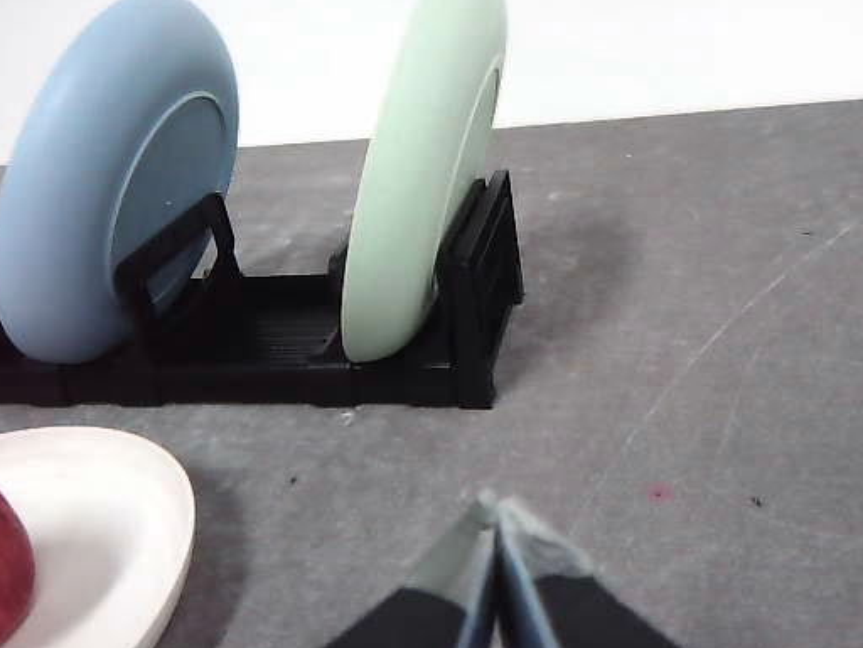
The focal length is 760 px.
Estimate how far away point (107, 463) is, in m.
0.332
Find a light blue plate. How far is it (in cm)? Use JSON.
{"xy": [127, 137], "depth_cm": 32.8}
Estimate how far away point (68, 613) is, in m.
0.289
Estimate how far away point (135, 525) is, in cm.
31.2
